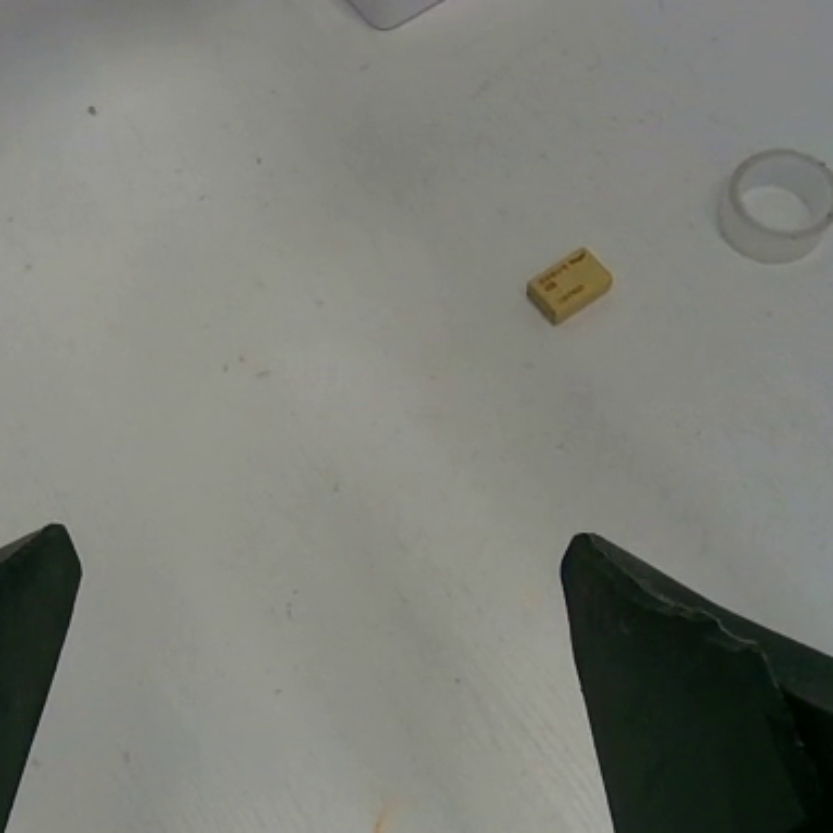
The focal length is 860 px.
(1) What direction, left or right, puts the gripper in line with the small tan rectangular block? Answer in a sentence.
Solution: The small tan rectangular block is positioned to the gripper's right.
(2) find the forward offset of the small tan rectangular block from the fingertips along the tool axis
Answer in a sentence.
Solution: The along-axis distance from the fingertips to the small tan rectangular block works out to 22.5 centimetres.
